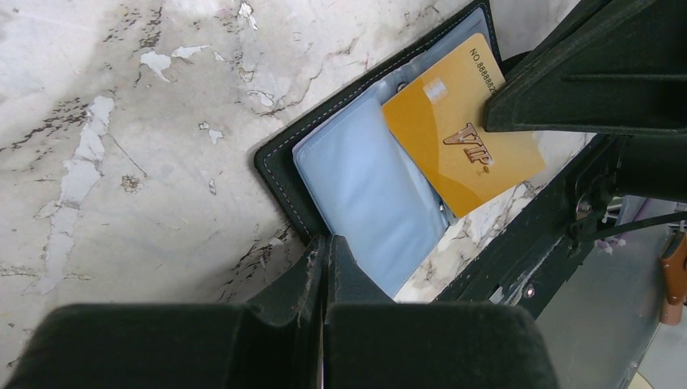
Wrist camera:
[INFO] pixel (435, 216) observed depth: 0.19 m
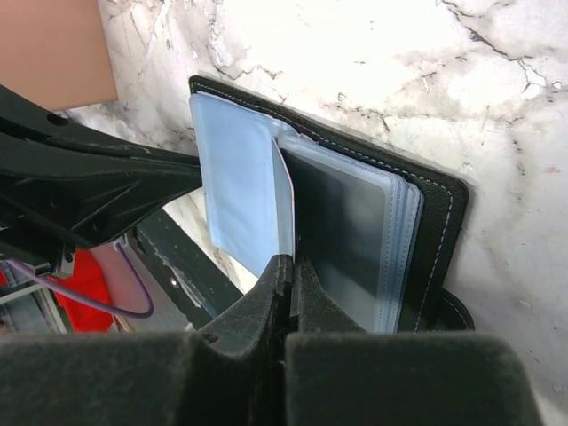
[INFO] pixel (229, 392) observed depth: 0.05 m
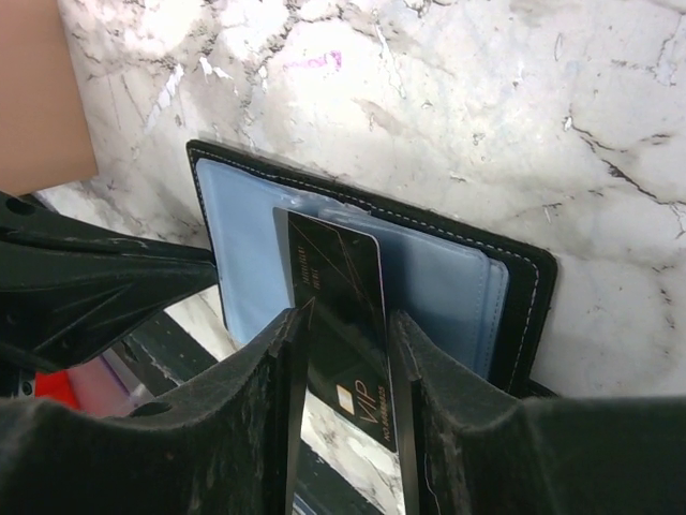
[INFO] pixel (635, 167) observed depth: 0.09 m
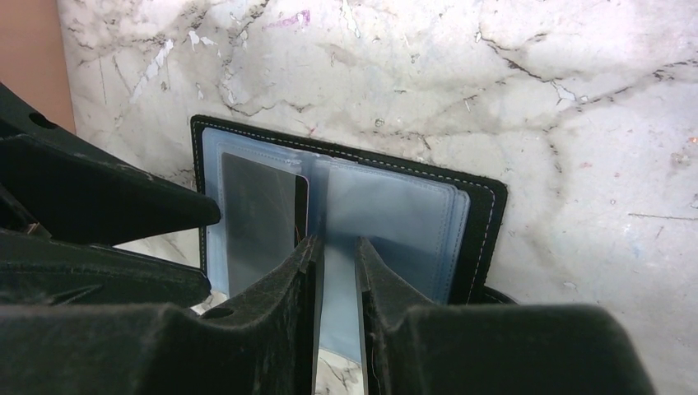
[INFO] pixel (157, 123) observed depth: 0.21 m
